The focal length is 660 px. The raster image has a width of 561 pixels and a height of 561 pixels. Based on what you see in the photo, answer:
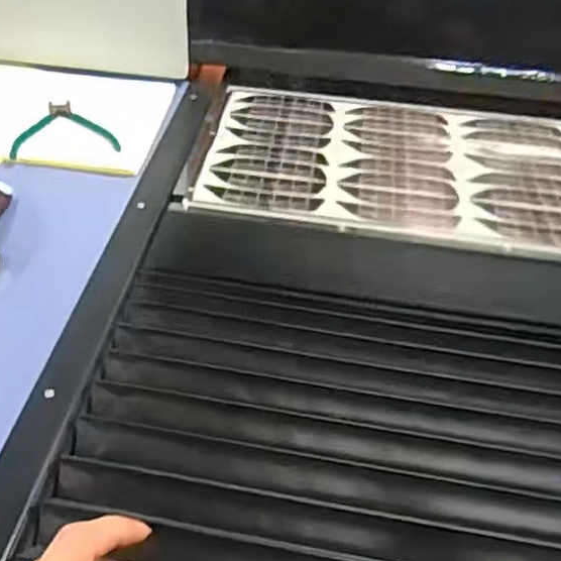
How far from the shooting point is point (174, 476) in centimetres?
45.6

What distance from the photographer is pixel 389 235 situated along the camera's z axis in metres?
0.691

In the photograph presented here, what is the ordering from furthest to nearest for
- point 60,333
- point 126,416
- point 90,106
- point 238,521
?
point 90,106 > point 60,333 > point 126,416 > point 238,521

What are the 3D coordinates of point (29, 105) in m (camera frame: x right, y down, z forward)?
(-0.319, -0.219, 0.837)

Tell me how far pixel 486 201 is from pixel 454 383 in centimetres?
27.6

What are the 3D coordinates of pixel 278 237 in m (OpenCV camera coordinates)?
(-0.004, -0.040, 0.670)

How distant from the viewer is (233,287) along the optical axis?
0.628m

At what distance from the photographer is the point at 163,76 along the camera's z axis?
946mm

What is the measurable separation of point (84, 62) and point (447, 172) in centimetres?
52.2

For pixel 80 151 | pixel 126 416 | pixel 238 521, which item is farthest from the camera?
pixel 80 151

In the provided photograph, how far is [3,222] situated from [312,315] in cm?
34.4

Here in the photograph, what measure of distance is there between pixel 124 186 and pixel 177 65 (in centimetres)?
27.7

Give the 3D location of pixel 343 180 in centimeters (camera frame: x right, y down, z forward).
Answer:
(6.9, -11.1, 78.4)

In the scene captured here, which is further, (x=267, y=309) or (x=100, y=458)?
(x=267, y=309)

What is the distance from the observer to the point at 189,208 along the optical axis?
2.327 feet

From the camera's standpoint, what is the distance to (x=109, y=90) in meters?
0.898

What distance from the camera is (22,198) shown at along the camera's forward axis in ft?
2.325

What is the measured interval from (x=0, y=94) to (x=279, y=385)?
572mm

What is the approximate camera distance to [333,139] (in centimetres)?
85.5

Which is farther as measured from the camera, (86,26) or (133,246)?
(86,26)

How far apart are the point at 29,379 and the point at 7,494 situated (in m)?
0.108

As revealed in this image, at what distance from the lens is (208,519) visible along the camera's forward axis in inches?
16.98
